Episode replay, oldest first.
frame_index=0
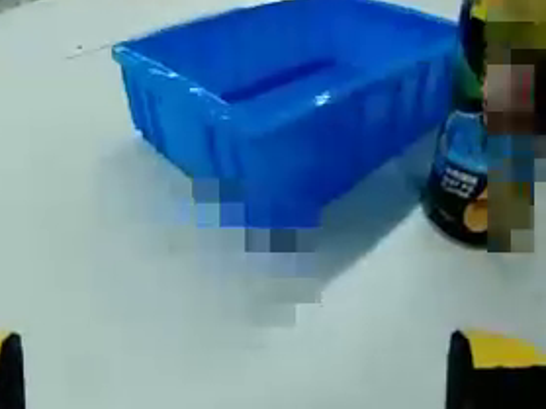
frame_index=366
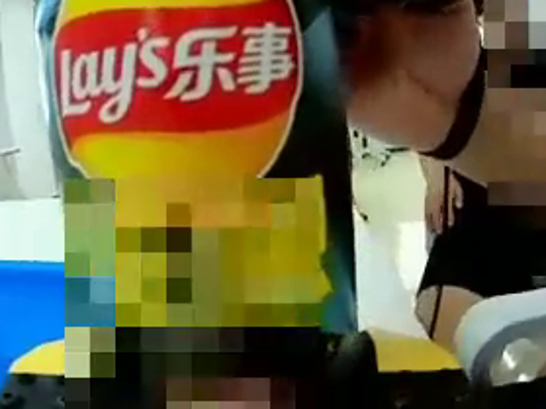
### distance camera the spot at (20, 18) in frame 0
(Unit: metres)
0.705 meters

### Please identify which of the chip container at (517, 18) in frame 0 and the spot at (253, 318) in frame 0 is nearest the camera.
The chip container at (517, 18) in frame 0

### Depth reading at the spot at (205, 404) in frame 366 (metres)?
0.068 meters

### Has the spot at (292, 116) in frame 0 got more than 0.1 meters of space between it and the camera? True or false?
True

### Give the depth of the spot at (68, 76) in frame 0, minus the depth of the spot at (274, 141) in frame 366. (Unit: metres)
0.344 meters

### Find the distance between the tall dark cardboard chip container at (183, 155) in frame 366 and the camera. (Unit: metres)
0.063 meters

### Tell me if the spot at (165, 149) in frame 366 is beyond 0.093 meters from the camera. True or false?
False

